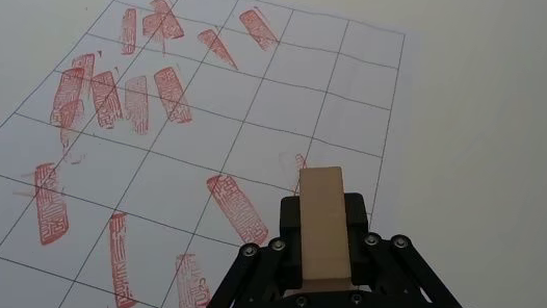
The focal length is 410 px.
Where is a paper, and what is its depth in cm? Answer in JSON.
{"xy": [153, 154], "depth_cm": 21.4}
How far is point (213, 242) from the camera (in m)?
0.190
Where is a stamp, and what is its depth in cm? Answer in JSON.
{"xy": [230, 198], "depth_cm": 20.3}
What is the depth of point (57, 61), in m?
0.246
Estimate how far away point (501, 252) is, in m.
0.197
